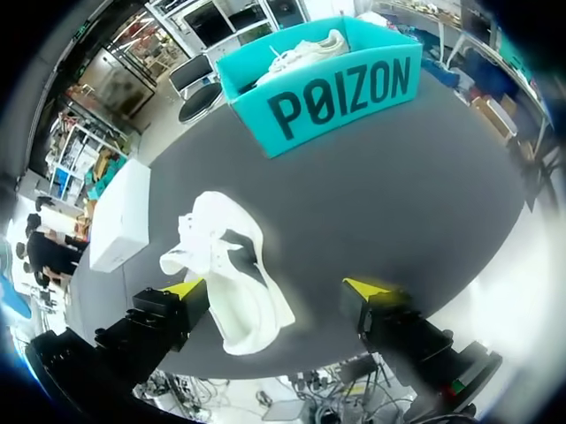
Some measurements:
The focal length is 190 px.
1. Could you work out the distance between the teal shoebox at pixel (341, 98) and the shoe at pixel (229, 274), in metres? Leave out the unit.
0.337
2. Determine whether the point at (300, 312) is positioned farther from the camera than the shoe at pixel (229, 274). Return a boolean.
true
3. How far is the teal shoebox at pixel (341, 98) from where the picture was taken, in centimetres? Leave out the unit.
27.0
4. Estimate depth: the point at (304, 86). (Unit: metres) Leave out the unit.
0.235
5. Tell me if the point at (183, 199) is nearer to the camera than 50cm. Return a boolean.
true
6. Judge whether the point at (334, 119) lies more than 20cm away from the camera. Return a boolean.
true
